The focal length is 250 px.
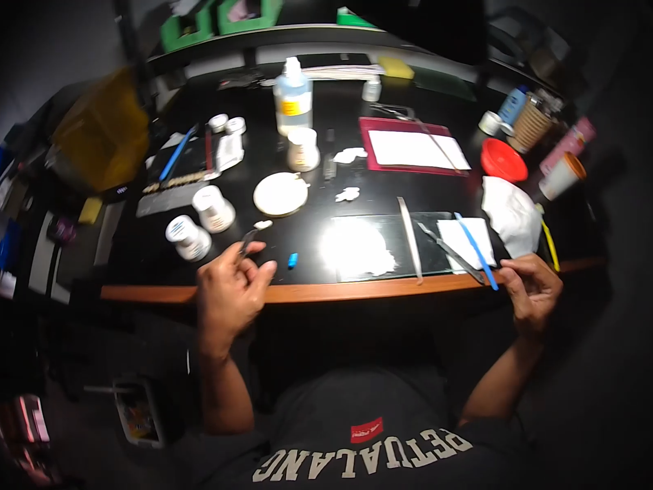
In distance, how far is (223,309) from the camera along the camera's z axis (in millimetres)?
255

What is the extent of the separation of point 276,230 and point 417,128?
14.00 inches

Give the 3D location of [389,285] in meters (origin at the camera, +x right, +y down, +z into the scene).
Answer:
(0.086, 0.055, 0.329)

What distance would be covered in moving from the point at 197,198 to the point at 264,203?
0.343ft

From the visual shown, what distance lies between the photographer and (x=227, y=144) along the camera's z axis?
1.395 feet

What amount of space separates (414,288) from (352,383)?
19.9cm

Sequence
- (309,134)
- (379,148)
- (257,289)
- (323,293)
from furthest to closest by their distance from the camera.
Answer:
1. (379,148)
2. (309,134)
3. (323,293)
4. (257,289)

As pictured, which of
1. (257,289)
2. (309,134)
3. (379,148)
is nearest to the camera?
(257,289)

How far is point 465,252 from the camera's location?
353 millimetres

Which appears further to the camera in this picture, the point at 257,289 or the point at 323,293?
the point at 323,293

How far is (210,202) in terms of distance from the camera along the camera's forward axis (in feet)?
1.03

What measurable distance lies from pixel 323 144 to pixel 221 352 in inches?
14.93

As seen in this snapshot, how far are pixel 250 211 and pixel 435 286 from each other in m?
0.31

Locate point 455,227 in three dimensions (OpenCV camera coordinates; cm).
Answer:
(21.2, -3.0, 37.4)

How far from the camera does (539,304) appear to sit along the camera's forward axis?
0.715 ft

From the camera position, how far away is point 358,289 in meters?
0.33

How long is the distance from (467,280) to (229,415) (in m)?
0.41

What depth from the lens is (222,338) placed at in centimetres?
25.3

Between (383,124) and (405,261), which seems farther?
(383,124)

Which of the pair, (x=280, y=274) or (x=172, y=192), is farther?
(x=172, y=192)

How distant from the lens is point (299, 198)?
381 millimetres

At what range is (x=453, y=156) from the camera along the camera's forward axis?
0.43 metres

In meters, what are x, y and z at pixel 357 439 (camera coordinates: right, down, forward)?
(0.039, 0.258, 0.258)
